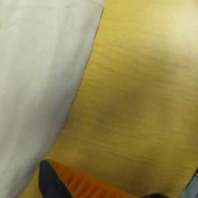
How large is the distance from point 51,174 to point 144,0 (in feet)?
0.529

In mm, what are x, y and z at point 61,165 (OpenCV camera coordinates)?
(-22, 53, 145)

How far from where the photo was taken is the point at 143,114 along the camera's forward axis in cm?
15.7

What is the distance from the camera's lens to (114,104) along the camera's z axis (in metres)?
0.161

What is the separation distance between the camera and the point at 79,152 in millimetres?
164

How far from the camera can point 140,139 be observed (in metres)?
0.156

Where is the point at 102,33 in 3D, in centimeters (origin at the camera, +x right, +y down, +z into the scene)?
(0.5, -5.6, 16.4)

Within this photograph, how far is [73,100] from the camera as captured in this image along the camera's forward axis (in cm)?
16.8

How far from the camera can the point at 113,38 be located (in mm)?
162

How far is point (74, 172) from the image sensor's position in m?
0.138

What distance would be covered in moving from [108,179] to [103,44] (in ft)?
0.379

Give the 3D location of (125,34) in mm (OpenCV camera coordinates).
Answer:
(24, -53, 161)

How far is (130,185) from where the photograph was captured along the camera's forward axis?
0.155m

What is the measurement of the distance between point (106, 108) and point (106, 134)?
22mm

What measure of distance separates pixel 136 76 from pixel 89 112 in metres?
0.045

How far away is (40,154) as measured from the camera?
169mm
